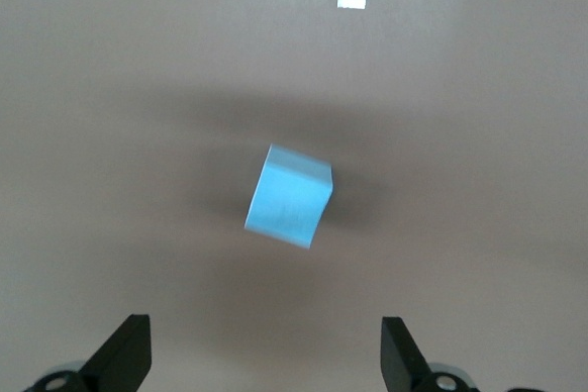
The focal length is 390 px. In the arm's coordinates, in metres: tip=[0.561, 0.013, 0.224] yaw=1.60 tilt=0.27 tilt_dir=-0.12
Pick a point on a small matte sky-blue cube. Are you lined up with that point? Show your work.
Small matte sky-blue cube: at (294, 187)
Where the gripper would land: (288, 177)
Offset right in the image ≈ 0.005 m
Offset up in the image ≈ -0.009 m
Image right, in the arm's axes = (cos(yaw), sin(yaw)) = (cos(1.60), sin(1.60)) = (-0.029, 1.000)
Image up, in the arm's axes = (-sin(yaw), cos(yaw)) = (-1.000, -0.029)
Move = offset right * image right + offset up * image up = 0.005 * (-0.029, 1.000) + (-0.009) * (-1.000, -0.029) = (0.009, 0.005) m
New position = tip + move = (0.561, 0.013) + (0.009, 0.005) = (0.570, 0.018) m
Length of the move = sqrt(0.009^2 + 0.005^2) = 0.010 m
Lined up (within 0.02 m)? 0.010 < 0.02, so yes
